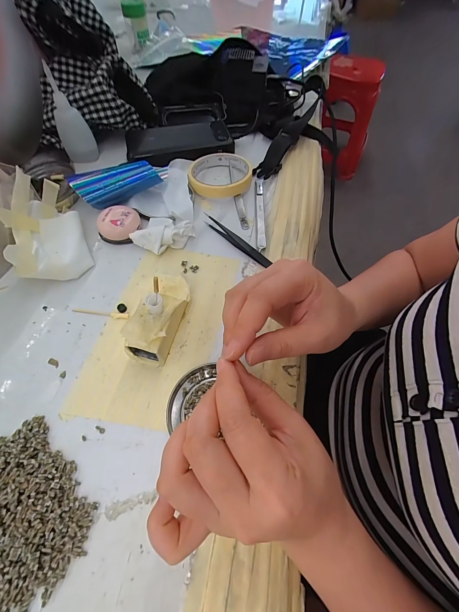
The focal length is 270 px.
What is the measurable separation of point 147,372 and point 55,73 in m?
0.46

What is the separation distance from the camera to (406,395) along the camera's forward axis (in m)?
0.21

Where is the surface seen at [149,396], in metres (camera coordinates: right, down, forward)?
(-0.071, 0.080, 0.238)

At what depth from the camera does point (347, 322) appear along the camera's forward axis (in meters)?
0.21

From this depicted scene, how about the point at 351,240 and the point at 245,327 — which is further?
the point at 351,240

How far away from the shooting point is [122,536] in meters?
0.19

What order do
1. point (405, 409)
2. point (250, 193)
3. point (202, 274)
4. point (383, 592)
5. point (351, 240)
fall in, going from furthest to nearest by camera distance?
point (351, 240)
point (250, 193)
point (202, 274)
point (405, 409)
point (383, 592)

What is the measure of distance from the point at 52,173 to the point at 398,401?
0.48m

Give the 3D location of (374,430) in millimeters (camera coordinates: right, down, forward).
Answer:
(150, 129, 279)

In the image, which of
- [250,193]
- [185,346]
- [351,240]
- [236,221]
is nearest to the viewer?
[185,346]

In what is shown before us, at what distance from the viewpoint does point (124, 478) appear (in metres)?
0.21

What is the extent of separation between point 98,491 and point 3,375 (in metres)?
0.14

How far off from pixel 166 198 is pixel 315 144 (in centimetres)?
27.8

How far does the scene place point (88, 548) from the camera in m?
0.19

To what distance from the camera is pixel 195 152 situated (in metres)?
0.40

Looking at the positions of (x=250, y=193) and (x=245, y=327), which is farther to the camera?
(x=250, y=193)

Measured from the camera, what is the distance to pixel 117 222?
31.2cm

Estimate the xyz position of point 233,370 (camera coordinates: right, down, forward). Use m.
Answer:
(0.002, 0.039, 0.163)

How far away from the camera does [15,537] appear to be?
18.0cm

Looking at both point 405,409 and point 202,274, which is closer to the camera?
point 405,409

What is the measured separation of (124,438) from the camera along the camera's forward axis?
0.22m

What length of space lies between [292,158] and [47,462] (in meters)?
0.47

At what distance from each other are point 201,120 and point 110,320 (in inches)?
14.53
